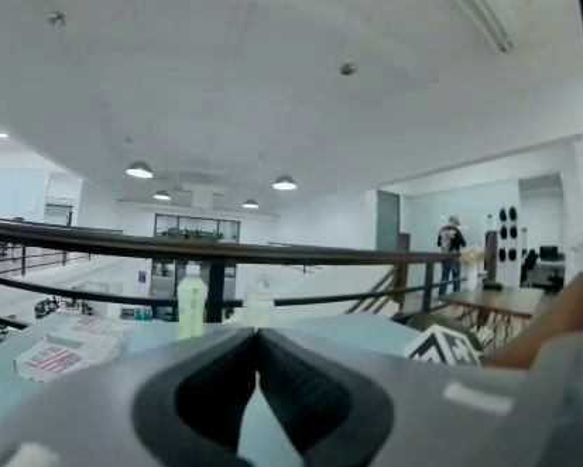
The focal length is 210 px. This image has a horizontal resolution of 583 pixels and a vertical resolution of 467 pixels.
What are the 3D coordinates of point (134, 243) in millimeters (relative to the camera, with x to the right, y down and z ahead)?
(-520, 38, 598)

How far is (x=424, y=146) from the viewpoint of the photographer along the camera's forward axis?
3.123 meters

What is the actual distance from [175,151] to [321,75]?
13.781 feet

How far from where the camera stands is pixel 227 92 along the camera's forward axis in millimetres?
3238

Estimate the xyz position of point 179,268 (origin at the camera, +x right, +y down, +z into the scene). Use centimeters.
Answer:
(-439.9, 146.4, 773.4)

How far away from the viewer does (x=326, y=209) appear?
231.09 inches

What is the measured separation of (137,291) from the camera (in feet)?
21.240

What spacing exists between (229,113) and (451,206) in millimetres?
5183

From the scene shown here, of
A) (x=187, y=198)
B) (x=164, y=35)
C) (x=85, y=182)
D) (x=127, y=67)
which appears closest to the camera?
(x=164, y=35)

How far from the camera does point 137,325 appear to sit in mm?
516

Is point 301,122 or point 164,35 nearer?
point 164,35

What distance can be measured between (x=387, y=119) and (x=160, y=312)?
9932 mm

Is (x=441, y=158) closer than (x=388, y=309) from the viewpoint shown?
Yes

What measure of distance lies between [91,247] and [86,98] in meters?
4.180

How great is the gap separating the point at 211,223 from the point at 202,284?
6.652 m

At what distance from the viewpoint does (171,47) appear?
2.074 meters

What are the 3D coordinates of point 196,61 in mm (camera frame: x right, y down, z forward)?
(-1319, -2598, 2435)

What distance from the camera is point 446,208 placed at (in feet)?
14.634

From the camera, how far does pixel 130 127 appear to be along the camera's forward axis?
3635 mm

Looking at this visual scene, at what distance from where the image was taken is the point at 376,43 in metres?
2.250

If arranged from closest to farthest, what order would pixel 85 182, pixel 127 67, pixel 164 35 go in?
pixel 164 35 < pixel 127 67 < pixel 85 182

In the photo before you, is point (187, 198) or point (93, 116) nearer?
point (93, 116)

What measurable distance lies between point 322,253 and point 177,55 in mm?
3449
